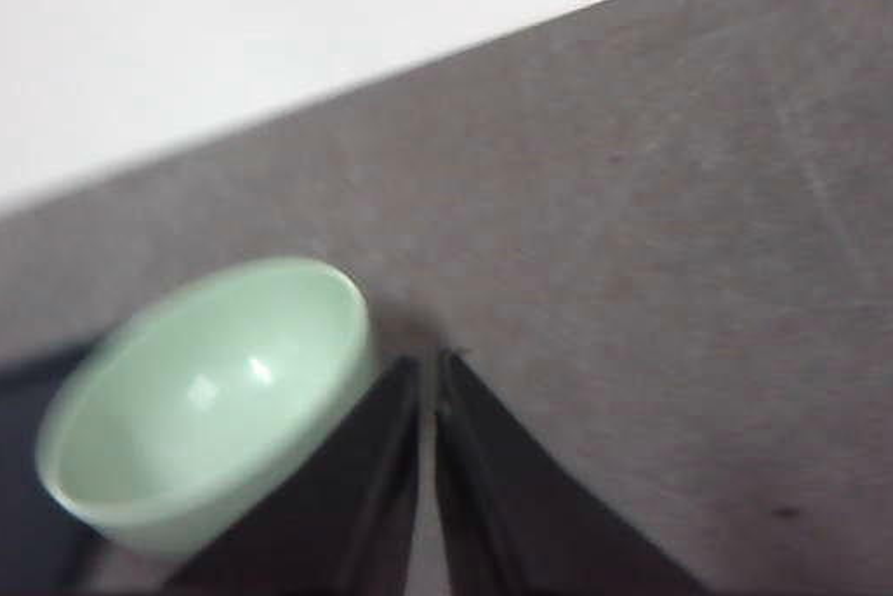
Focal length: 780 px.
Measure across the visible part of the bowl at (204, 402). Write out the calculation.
True size: about 13.4 cm
Edges: (84, 520), (335, 269)
Size in the image = sqrt((335 - 84)^2 + (520 - 269)^2) = 355 px
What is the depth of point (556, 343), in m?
0.342
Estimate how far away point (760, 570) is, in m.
0.230
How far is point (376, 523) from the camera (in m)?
0.078
